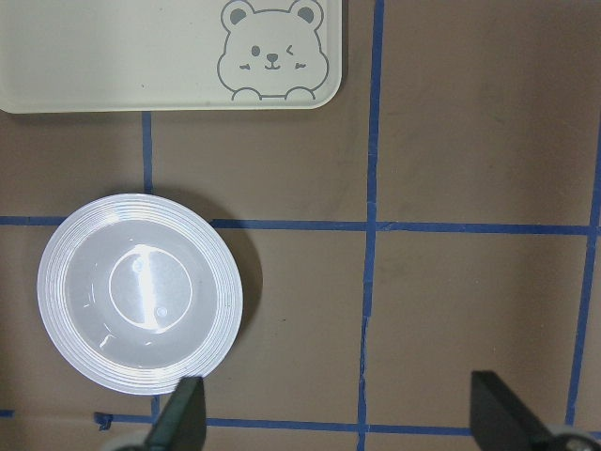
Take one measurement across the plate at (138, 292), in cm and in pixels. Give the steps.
True span ≈ 22.2 cm
Edges: (49, 336), (229, 251)
Span in pixels = √((229 - 49)² + (336 - 251)²) = 199 px
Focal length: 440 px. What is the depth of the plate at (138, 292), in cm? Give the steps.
Depth = focal length · true span / span in pixels = 440 · 22.2 / 199 = 49.1 cm
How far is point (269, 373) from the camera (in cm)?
50.9
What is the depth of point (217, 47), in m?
0.453
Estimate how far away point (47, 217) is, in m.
0.490
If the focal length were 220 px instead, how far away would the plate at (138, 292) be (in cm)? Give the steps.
Depth = focal length · true span / span in pixels = 220 · 22.2 / 199 = 24.5 cm
